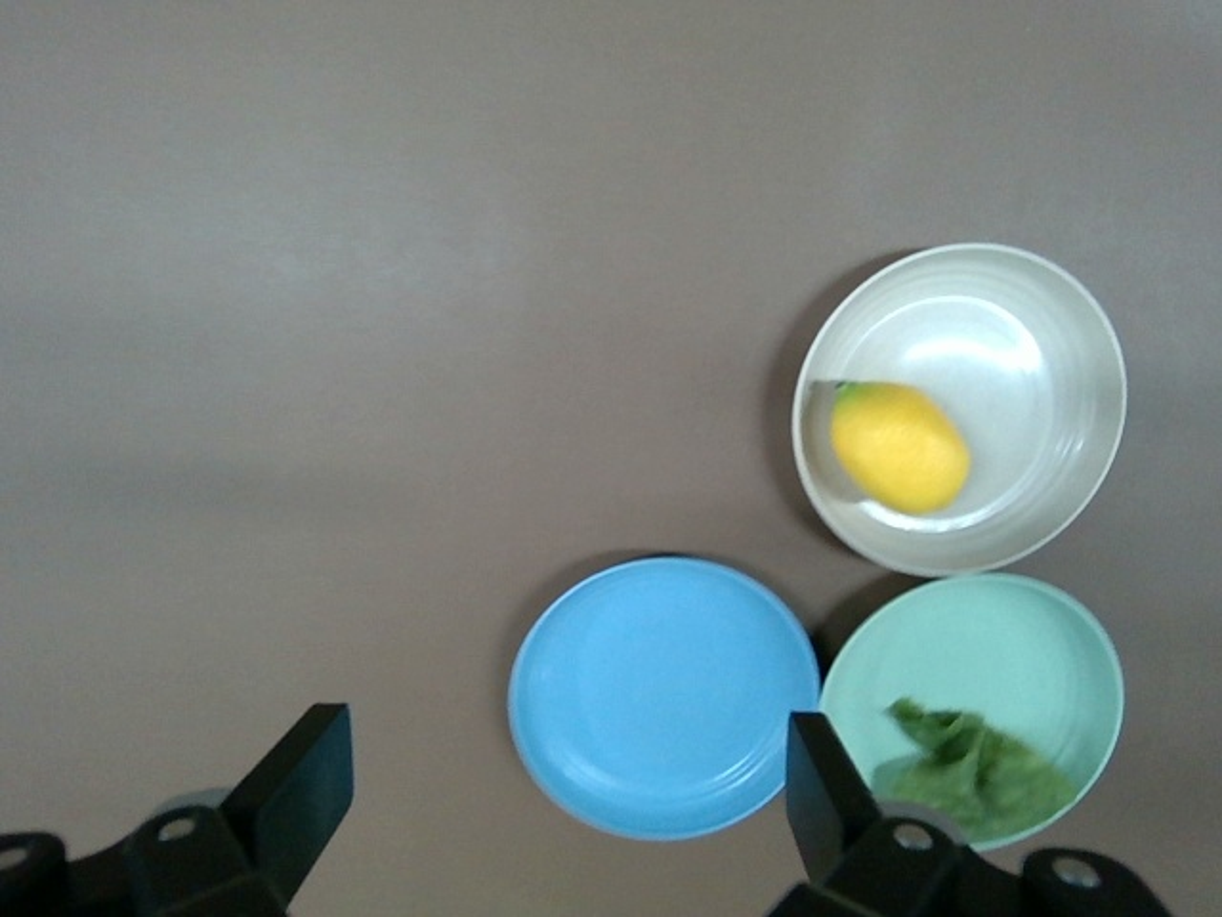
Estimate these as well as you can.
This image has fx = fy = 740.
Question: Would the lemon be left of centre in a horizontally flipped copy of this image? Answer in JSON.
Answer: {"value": "yes"}

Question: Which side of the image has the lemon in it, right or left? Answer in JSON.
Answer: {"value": "right"}

